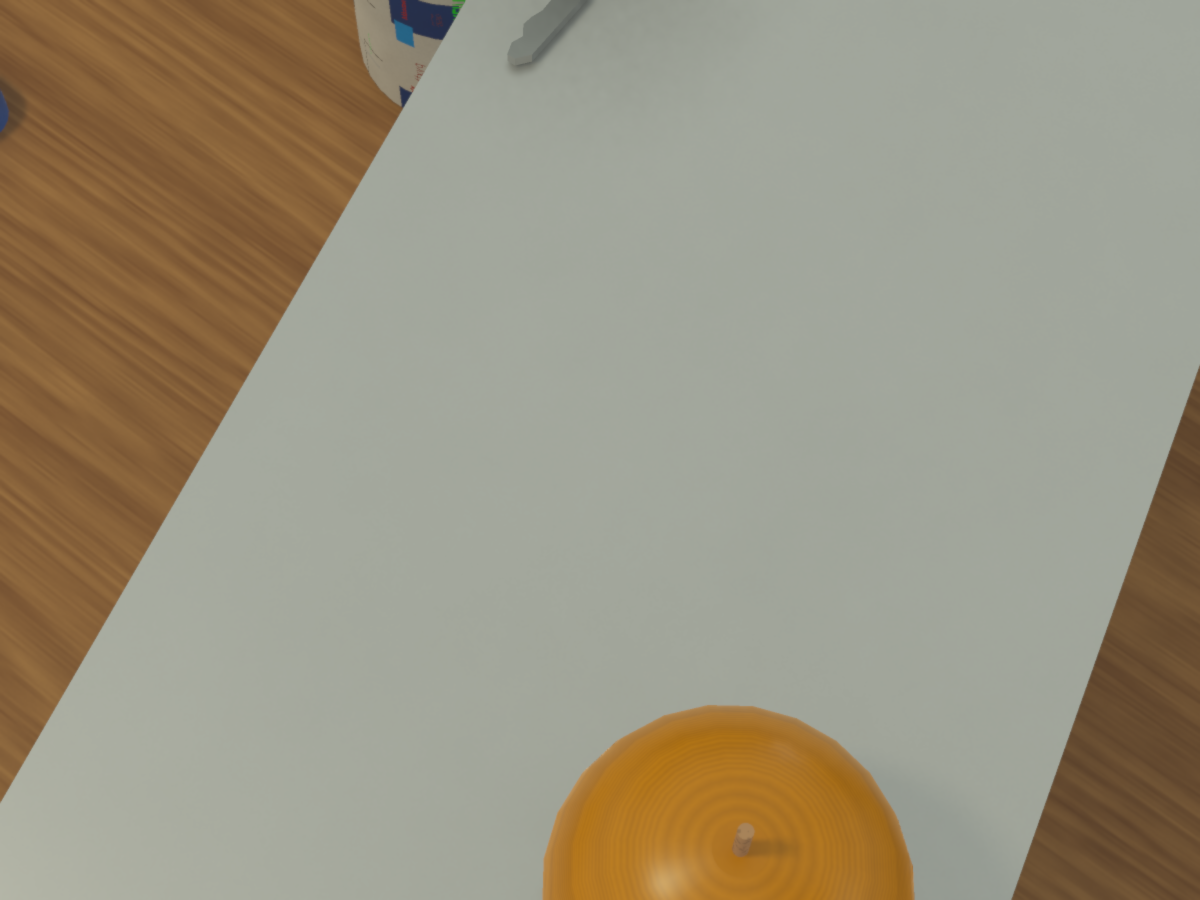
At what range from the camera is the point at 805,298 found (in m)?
0.41

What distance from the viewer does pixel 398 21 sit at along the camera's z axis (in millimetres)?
637

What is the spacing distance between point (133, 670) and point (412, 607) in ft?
0.17

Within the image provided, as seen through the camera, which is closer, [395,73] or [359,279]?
[359,279]

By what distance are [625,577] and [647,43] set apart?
0.12 metres

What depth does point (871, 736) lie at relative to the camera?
37.4cm

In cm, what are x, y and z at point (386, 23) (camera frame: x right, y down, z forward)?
(-6.7, -13.4, 64.3)

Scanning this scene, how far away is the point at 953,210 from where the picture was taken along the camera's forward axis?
42.3 centimetres

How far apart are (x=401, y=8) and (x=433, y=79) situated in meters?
0.20

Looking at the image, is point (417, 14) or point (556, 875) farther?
point (417, 14)

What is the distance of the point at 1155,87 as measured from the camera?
437mm

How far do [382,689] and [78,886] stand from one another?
2.50 inches

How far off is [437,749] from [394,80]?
1.141ft

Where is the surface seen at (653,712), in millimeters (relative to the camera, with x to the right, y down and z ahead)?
(10, 48, 376)

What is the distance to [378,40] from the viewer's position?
25.86 inches

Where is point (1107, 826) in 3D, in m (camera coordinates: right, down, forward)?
(0.145, 0.108, 0.586)

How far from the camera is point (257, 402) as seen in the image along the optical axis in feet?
1.32

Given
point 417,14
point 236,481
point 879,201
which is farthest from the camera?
point 417,14

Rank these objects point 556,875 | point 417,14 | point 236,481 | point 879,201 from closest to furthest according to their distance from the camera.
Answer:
1. point 556,875
2. point 236,481
3. point 879,201
4. point 417,14

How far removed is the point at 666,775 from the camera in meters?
0.32

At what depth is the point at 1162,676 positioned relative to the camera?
0.60 metres

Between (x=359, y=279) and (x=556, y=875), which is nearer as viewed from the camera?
(x=556, y=875)

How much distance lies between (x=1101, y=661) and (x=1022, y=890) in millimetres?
74
